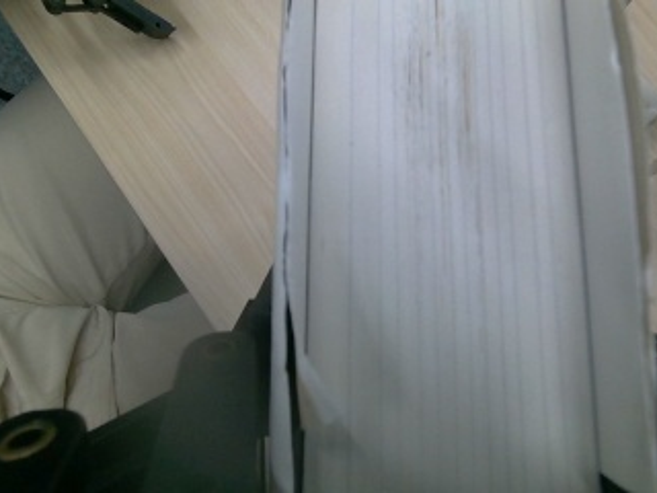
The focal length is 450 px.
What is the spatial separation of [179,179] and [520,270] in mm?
285

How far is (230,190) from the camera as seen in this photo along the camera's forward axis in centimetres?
30.6

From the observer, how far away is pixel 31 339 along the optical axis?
369 millimetres

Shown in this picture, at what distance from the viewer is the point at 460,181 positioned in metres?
0.07

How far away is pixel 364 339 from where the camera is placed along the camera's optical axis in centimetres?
6.6

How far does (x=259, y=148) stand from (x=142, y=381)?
21.0 cm

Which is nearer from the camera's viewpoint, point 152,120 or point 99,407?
point 152,120

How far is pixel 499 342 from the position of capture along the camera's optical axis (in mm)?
62

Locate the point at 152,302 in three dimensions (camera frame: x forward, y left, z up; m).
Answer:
(0.474, 0.179, -0.058)

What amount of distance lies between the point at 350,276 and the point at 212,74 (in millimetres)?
294

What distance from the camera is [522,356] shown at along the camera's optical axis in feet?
0.20

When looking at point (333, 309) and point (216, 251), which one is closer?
point (333, 309)

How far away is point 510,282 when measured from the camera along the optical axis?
63mm

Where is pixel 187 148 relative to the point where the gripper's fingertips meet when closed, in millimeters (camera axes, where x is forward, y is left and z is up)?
(204, 114, 73)

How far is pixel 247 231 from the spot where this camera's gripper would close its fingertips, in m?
0.20

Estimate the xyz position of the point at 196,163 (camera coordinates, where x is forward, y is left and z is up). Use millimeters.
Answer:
(312, 89, 57)

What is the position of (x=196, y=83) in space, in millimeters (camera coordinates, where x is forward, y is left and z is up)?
(321, 92, 115)

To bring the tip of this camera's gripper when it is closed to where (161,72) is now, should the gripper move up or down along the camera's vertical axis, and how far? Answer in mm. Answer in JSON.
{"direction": "up", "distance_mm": 130}

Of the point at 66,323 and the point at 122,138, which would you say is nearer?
the point at 122,138

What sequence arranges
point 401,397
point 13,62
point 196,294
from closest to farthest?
point 401,397, point 196,294, point 13,62

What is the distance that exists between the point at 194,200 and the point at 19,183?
0.18 metres

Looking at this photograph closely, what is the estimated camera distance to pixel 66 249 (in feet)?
1.32

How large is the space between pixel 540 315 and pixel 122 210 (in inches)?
16.62

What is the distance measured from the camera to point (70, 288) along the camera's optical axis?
0.41 m

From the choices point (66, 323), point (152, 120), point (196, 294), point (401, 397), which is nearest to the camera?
point (401, 397)

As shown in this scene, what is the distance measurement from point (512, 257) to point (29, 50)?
399mm

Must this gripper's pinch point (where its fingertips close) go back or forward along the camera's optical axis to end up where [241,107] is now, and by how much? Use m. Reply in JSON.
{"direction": "forward", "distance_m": 0.202}
